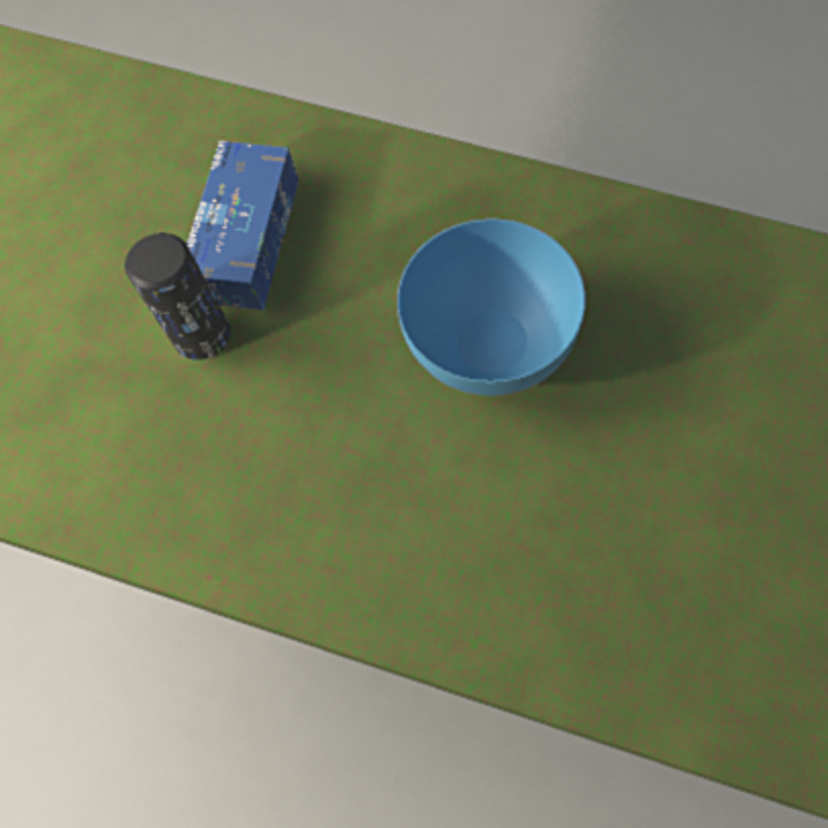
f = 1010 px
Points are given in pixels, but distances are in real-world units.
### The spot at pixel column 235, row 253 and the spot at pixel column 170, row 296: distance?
4.2 inches

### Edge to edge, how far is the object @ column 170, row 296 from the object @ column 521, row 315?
6.3 inches

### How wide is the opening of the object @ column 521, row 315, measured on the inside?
6.1 inches

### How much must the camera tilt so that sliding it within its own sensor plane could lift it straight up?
66°

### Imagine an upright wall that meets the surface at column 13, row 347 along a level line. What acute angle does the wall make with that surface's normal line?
0°

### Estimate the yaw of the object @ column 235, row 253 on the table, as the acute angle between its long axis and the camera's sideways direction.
80°

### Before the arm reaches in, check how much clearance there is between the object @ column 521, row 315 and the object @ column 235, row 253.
5.5 inches

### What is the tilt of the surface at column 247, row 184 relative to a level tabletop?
0°

